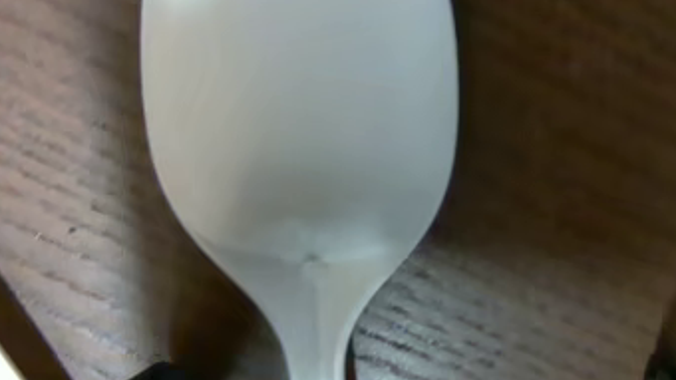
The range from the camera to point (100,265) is nine centimetres.
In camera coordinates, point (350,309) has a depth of nine centimetres.
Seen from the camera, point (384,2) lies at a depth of seven centimetres.
